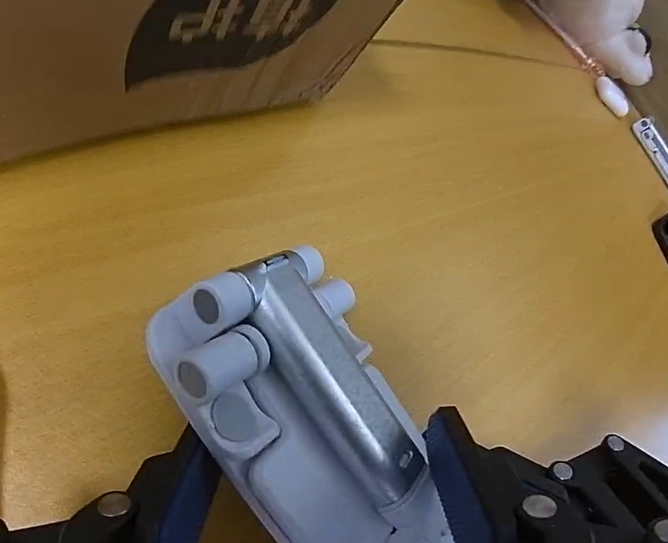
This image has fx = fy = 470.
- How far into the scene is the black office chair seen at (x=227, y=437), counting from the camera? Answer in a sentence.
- This image doesn't seem to have a black office chair in it.
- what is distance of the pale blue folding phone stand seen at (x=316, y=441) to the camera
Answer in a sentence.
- It's 10.4 cm away.
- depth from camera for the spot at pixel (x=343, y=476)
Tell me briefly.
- 10.3 cm.
